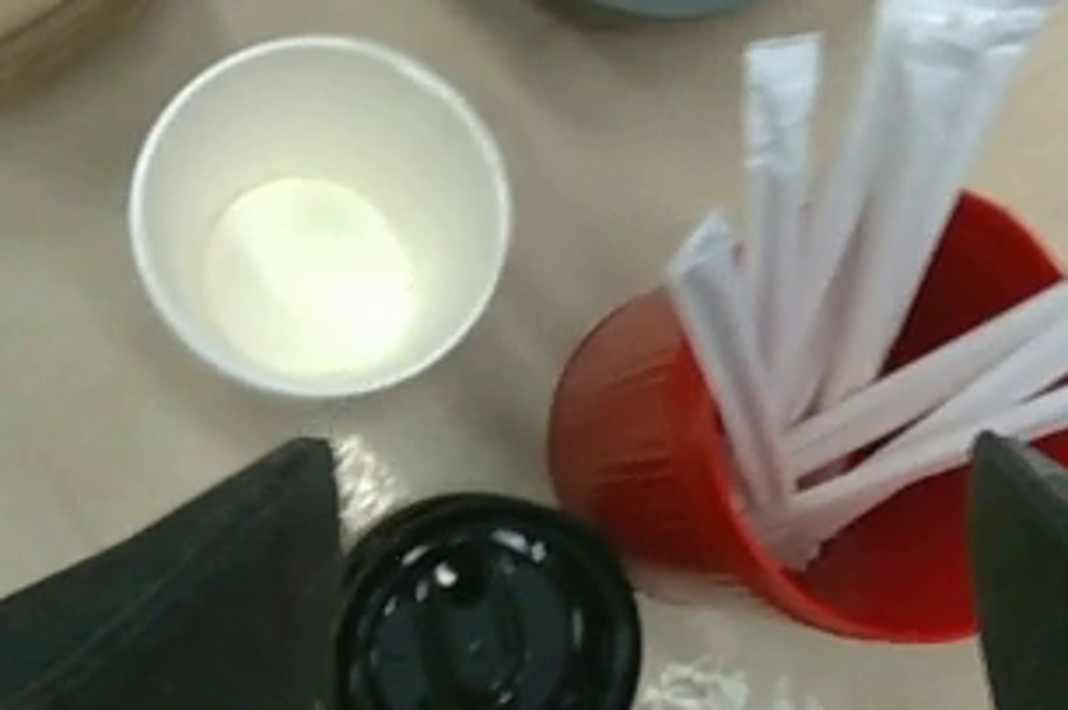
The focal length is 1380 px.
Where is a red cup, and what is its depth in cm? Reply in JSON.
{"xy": [642, 463], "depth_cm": 34.8}
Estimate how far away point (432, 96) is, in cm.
34.3
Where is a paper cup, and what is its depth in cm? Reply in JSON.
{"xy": [323, 201], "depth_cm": 41.0}
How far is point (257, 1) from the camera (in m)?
0.437
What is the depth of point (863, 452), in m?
0.382
